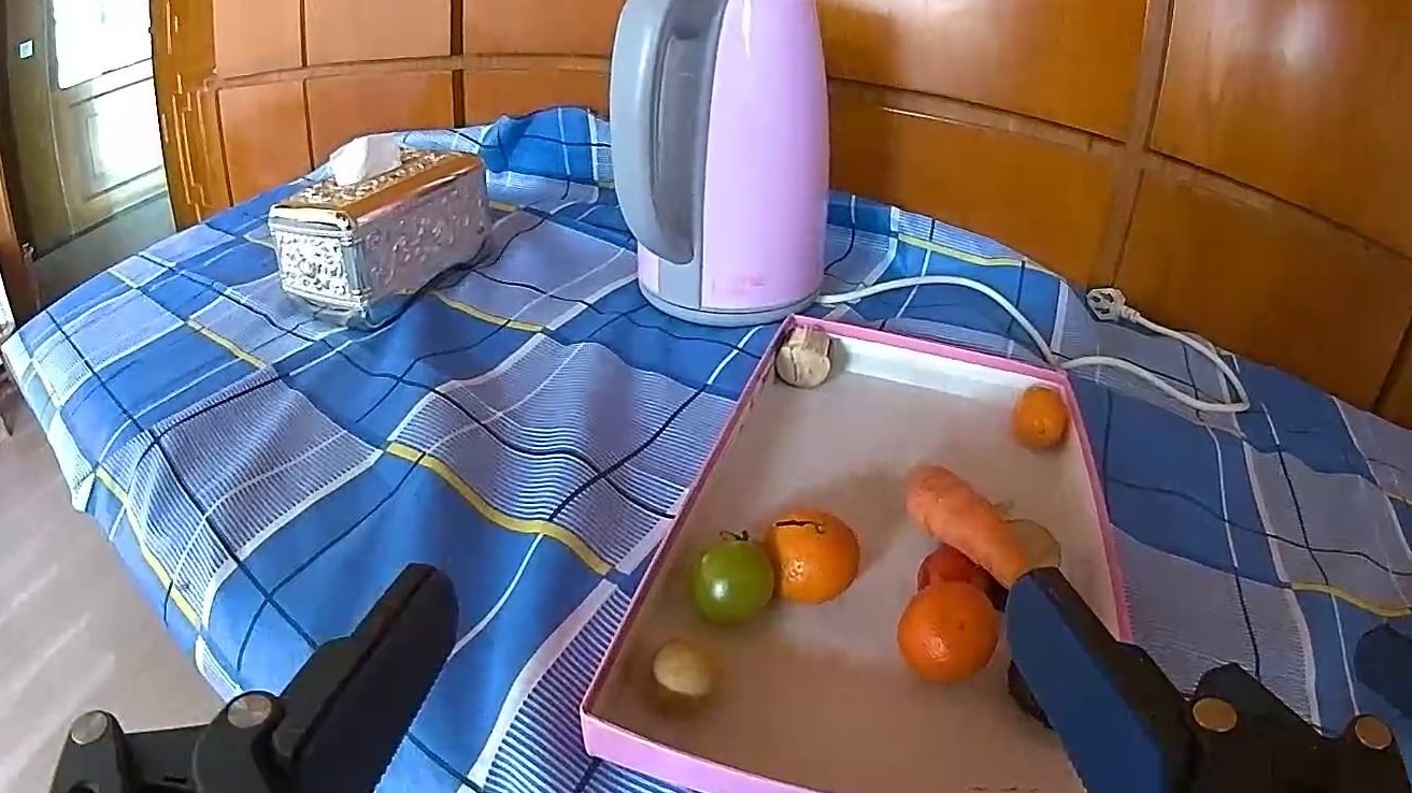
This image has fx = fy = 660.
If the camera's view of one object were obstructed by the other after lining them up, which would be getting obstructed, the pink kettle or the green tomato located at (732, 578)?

the pink kettle

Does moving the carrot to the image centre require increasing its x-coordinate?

no

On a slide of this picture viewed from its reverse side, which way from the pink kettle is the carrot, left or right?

left

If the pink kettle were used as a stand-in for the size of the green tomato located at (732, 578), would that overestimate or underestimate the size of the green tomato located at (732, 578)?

overestimate

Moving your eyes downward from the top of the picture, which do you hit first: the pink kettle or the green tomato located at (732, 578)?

the pink kettle

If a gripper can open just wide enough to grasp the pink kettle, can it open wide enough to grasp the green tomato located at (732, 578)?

yes

